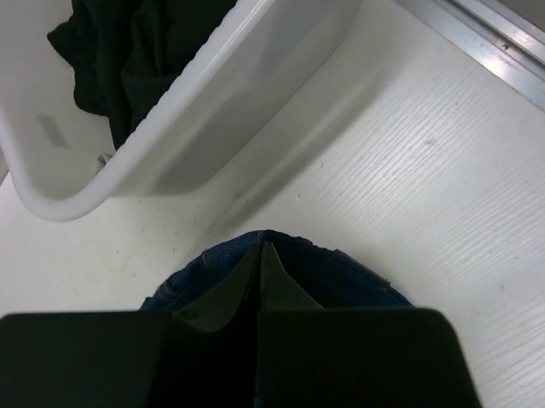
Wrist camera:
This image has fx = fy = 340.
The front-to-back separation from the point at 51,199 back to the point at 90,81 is 112 mm.
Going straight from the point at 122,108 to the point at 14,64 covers 121 mm.
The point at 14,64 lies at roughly 333 mm from the camera.
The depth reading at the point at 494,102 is 248 mm.
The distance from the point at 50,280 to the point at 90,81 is 304 mm.
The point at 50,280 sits 486 mm from the camera.
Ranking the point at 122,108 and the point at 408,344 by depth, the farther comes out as the point at 122,108.
